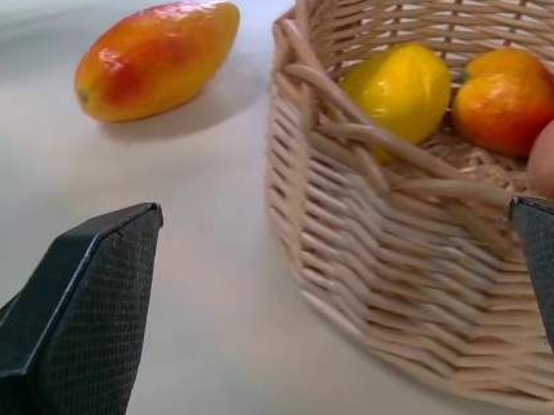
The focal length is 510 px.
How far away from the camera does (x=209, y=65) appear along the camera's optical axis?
30.9cm

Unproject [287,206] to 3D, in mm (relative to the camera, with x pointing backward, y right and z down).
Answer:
(-208, 4, 0)

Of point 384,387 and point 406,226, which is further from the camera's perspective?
point 384,387

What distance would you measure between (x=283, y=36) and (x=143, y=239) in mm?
122

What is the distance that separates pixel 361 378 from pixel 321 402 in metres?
0.019

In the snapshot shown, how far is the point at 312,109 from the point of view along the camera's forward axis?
0.531 feet

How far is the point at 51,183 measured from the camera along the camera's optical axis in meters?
0.267

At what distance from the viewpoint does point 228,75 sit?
0.344m

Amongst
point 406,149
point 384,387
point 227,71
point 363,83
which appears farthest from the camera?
point 227,71

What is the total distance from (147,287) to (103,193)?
182mm

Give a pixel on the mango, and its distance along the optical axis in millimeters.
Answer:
(155, 59), 278 millimeters

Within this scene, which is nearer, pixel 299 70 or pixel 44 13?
pixel 299 70

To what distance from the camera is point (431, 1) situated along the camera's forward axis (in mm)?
269

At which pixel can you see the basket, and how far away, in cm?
[401, 262], 15.7 cm

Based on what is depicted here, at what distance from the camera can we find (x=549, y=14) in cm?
25.9

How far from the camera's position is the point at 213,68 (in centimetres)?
31.5

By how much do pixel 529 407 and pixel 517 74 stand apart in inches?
6.39

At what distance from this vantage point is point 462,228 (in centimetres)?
13.9

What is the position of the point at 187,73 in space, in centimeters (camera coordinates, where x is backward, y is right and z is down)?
(-29.5, -5.1, -7.8)
